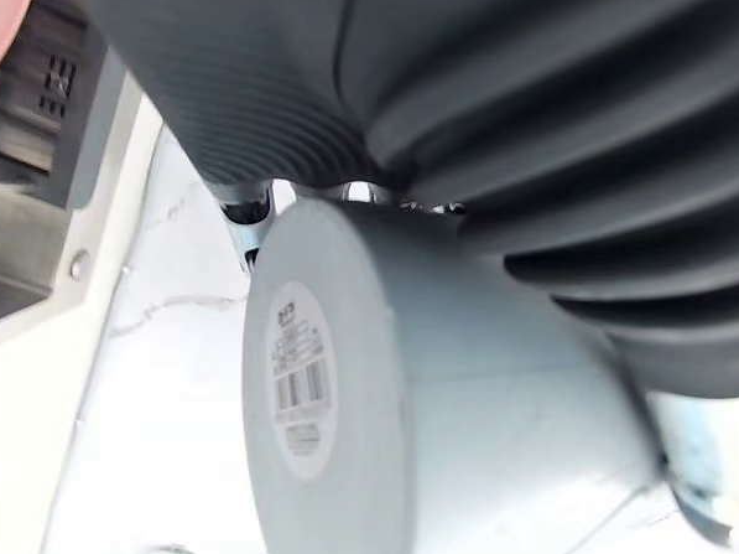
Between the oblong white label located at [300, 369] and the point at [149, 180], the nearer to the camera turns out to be the oblong white label located at [300, 369].
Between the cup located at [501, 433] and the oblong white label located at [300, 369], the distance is 4 cm.
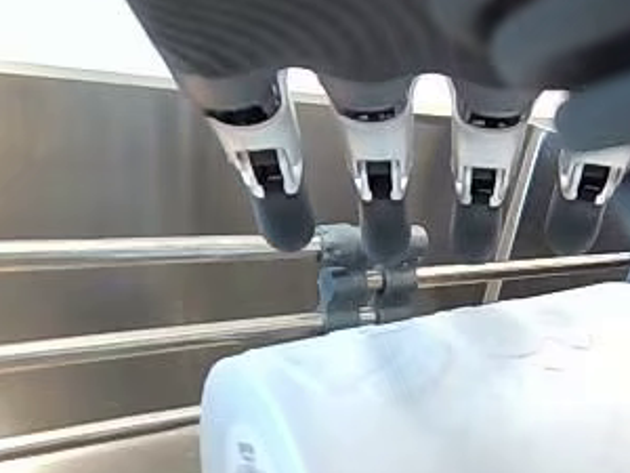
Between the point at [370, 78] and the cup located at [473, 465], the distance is 6 cm.
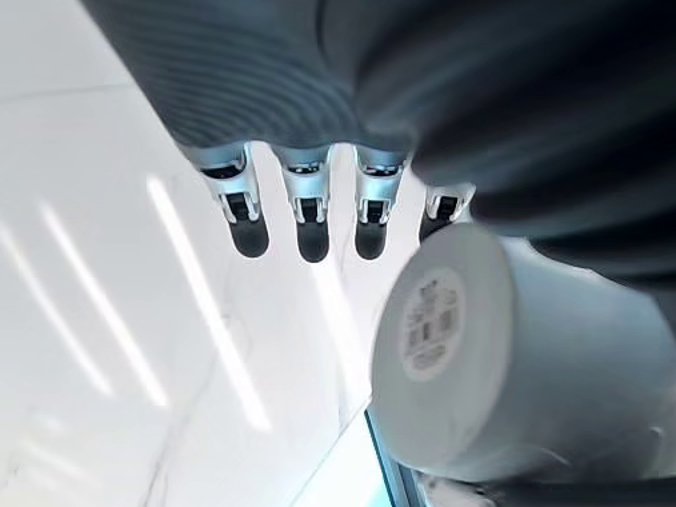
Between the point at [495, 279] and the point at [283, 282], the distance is 61 cm.
